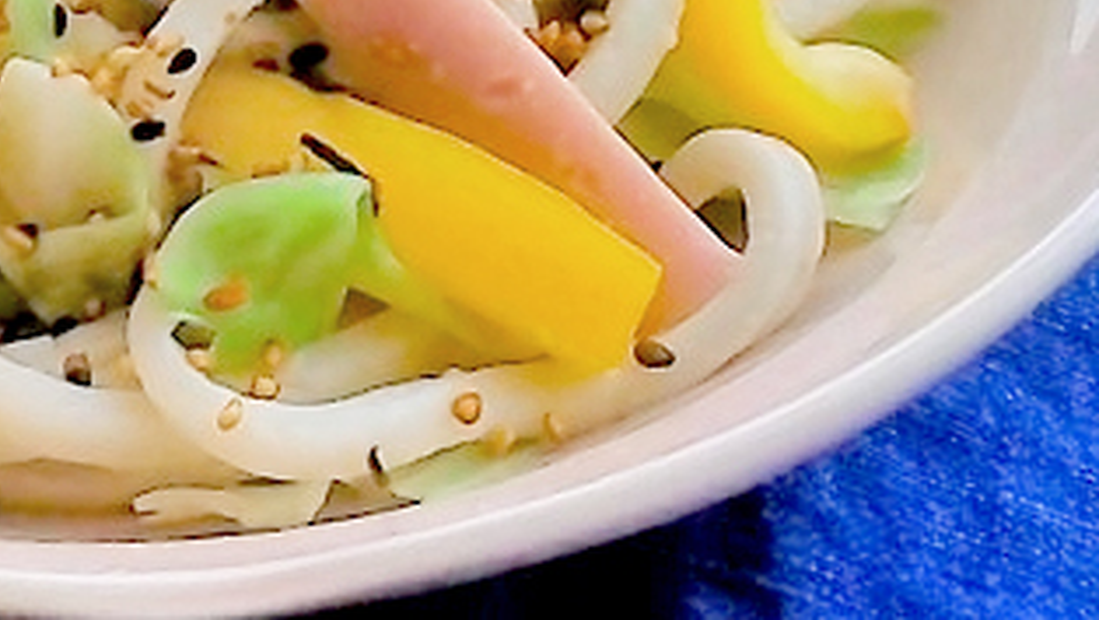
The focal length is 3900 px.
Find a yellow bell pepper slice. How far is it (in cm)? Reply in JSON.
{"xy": [446, 211], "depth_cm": 36.2}
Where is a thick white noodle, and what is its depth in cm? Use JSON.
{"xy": [509, 383], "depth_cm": 36.1}
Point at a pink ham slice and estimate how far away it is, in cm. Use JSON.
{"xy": [498, 96], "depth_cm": 37.0}
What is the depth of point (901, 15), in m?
0.403
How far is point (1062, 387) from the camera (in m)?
0.388
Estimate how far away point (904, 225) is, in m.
0.372
